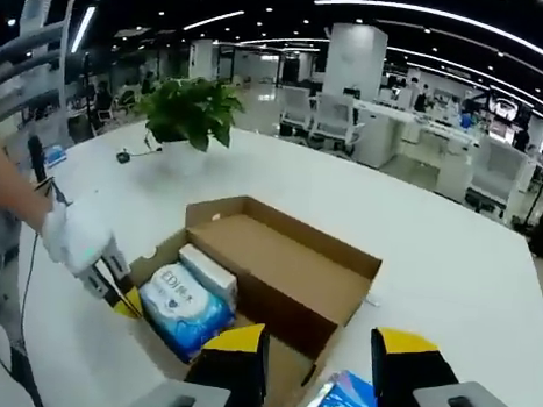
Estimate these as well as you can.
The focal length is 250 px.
camera range to the point at [331, 138]: 280 cm
the point at [521, 231] depth estimate: 186 cm
farther item, the point at [390, 22] vs the point at [401, 226]: the point at [390, 22]
